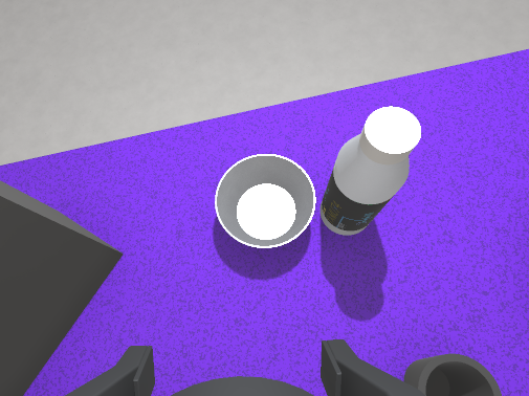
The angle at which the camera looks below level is 69°.
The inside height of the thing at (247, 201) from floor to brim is 3 centimeters.
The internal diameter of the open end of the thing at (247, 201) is 8 centimeters.
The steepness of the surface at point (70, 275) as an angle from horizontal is 90°.
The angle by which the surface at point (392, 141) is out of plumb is 90°.
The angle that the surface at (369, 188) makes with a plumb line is 21°.
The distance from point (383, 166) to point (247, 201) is 15 centimeters.
